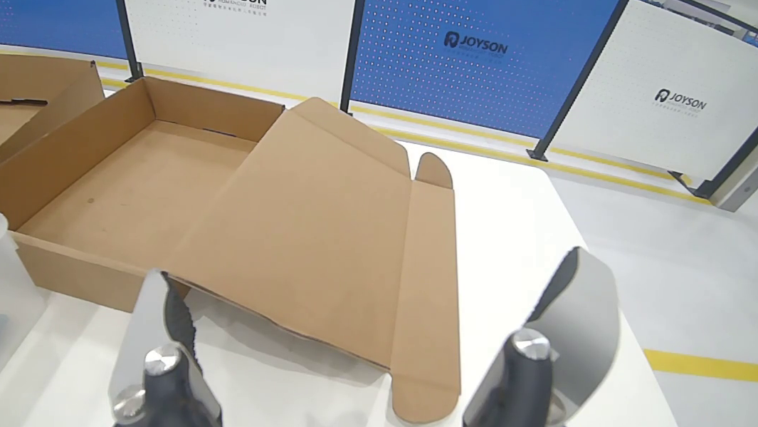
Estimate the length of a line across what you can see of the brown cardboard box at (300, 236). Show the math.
Actual span ≈ 48.4 cm
Edge pixels: (39, 140), (457, 294)
Span in the image = √((457 − 39)² + (294 − 140)²) = 445 px
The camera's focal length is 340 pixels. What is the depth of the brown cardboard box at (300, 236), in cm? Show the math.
Depth = focal length × actual span ÷ span in the image = 340 × 48.4 ÷ 445 = 37.0 cm
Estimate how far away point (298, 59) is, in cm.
222.0
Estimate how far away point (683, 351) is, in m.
1.39
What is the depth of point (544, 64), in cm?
209.2
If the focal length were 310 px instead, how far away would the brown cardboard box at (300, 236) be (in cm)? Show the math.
Depth = focal length × actual span ÷ span in the image = 310 × 48.4 ÷ 445 = 33.7 cm
